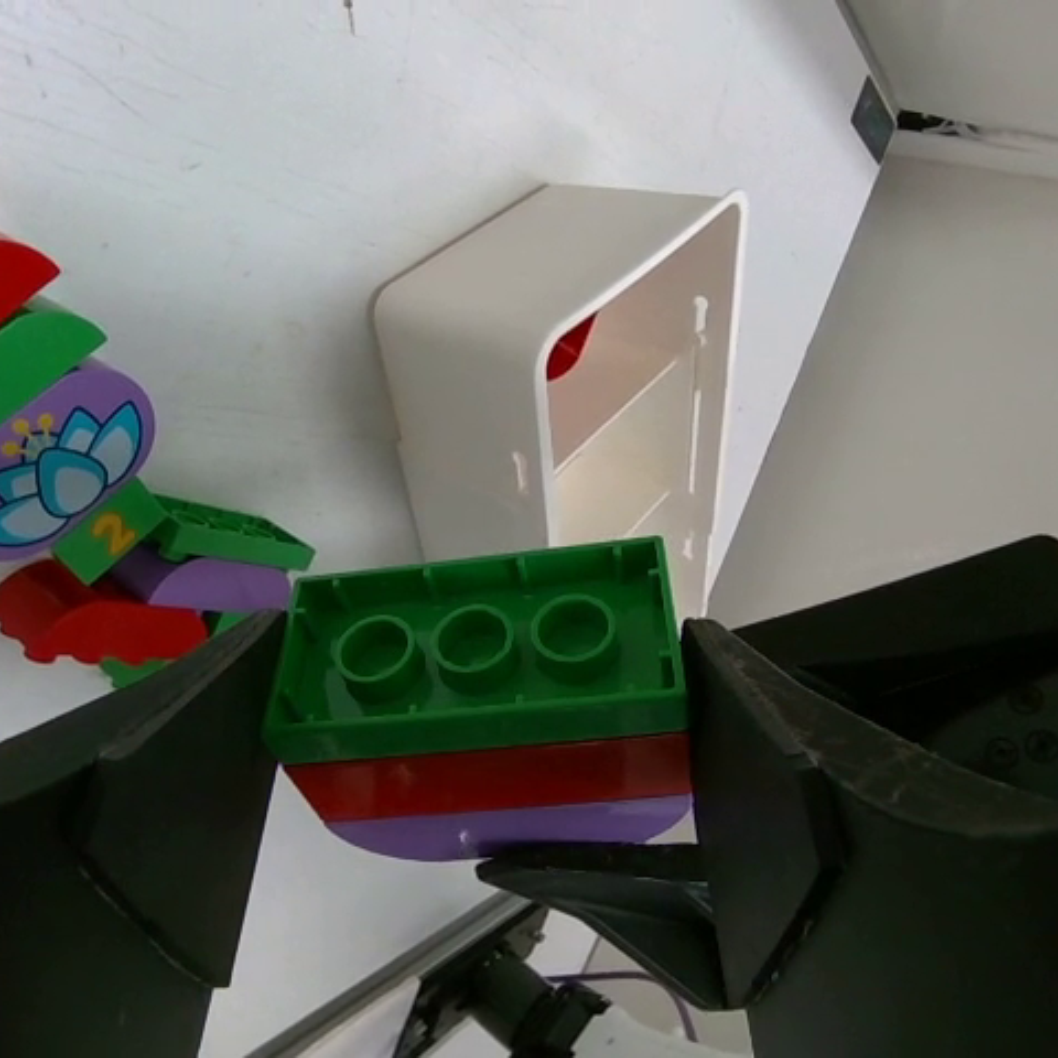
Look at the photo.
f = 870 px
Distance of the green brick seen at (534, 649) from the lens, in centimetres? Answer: 13.4
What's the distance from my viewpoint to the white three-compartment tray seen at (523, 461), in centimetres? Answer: 31.8
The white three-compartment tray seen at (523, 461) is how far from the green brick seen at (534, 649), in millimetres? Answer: 190
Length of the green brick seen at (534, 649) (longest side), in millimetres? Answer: 62
